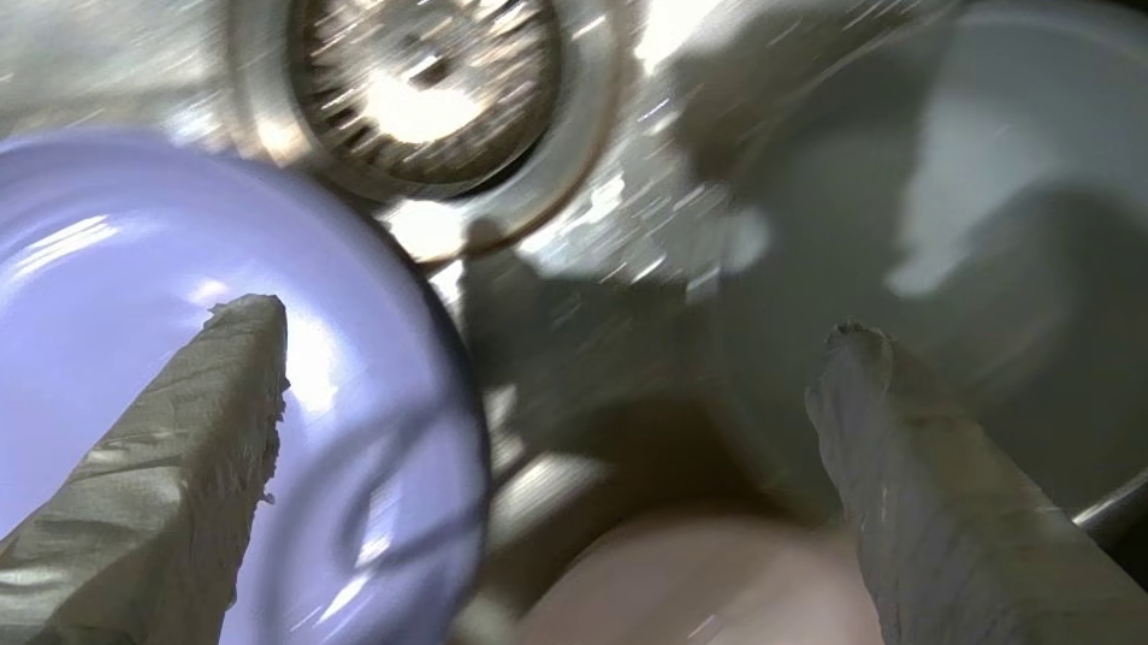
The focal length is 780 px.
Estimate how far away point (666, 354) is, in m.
0.253
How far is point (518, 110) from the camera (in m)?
0.236
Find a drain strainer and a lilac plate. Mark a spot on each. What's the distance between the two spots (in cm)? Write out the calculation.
Drain strainer: pixel (424, 60), depth ≈ 23.4 cm
Lilac plate: pixel (18, 293), depth ≈ 23.7 cm
Gap across the image ≈ 14.3 cm
Depth gap = 23.7 - 23.4 = 0.3 cm
Straight-line distance = sqrt(gap across the image^2 + depth gap^2) = sqrt(14.3^2 + 0.3^2) = 14.3 cm
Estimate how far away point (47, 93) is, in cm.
24.2
